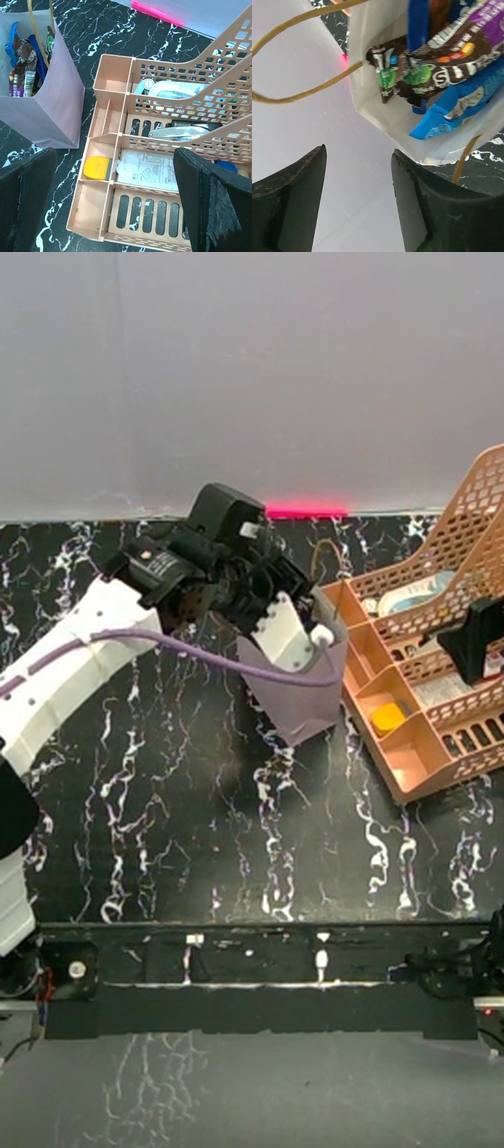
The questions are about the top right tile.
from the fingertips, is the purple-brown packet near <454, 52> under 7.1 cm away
no

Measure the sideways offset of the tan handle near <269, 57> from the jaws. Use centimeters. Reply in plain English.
It comes to 22.0 cm to the left.

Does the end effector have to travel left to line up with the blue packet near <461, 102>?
no

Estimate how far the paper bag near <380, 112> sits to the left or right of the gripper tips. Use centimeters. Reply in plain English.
Should be 2.1 cm to the right.

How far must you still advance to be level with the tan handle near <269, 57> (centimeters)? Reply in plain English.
Approximately 36.4 cm.

